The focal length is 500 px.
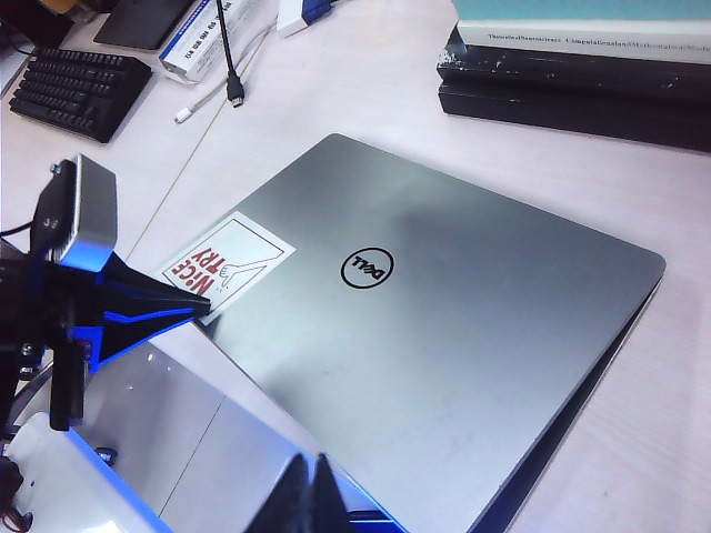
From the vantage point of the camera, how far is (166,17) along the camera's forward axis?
818 mm

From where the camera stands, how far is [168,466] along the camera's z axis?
542 mm

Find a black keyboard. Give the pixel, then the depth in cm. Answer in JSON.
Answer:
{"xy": [78, 90], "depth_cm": 80.0}

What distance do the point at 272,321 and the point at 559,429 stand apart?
0.20m

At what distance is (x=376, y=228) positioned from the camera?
1.339 feet

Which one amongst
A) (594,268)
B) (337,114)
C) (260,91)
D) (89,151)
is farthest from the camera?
(89,151)

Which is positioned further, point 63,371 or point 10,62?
point 10,62

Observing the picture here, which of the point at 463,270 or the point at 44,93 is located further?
the point at 44,93

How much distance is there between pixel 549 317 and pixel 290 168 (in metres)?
0.28

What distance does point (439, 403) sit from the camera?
0.982ft

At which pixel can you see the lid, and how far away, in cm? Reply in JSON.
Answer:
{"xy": [444, 334], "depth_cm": 32.9}

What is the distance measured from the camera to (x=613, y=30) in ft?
1.13

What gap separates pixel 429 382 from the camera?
1.015ft

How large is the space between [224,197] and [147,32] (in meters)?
0.44

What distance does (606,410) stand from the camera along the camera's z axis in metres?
0.32

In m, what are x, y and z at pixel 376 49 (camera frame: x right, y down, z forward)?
(0.016, -0.238, 0.558)

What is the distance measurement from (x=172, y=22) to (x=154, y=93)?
141mm

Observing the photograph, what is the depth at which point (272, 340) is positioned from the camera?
35.9 cm

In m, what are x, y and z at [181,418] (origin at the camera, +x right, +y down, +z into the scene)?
(-0.199, 0.169, 0.561)
